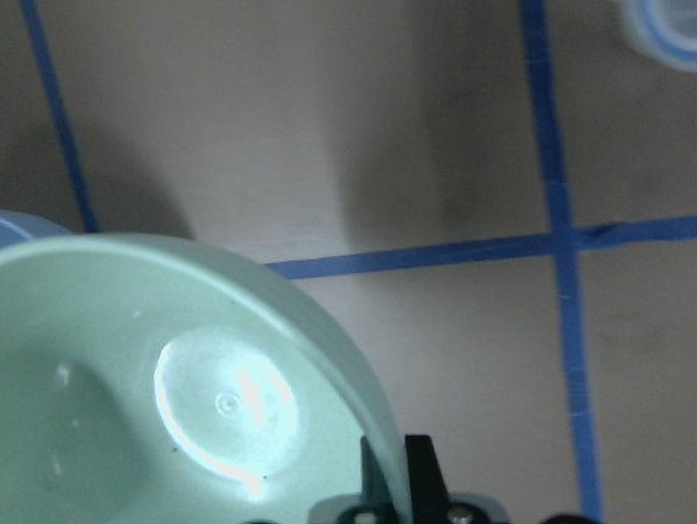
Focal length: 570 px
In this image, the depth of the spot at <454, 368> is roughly 277 millimetres.
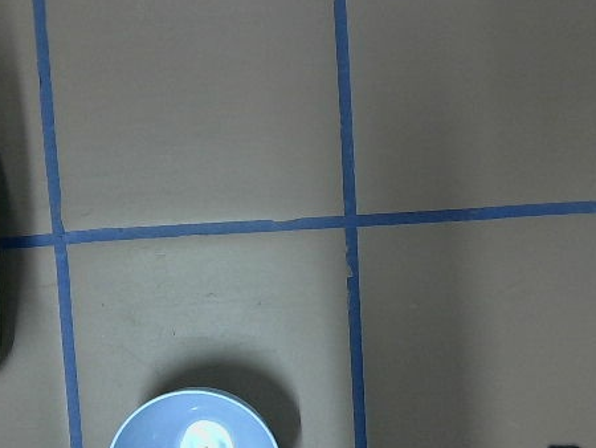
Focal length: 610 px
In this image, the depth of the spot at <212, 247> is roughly 505 millimetres.
